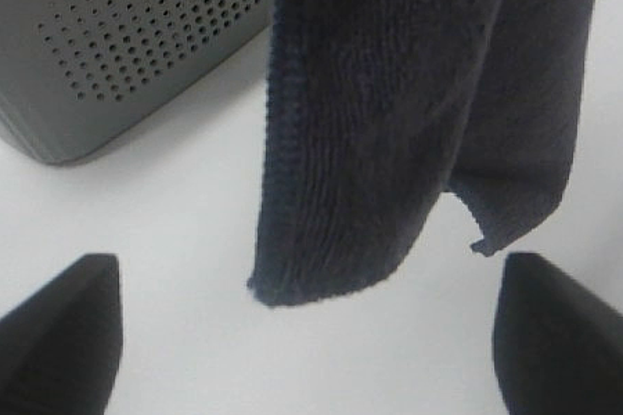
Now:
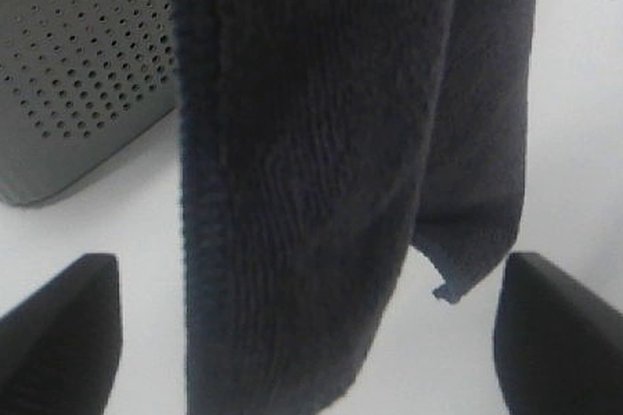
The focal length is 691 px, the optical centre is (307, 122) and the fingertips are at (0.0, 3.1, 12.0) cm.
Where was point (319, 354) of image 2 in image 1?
[369, 231]
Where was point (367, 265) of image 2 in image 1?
[416, 168]
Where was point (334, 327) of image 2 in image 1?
[384, 212]
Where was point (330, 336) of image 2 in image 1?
[380, 219]
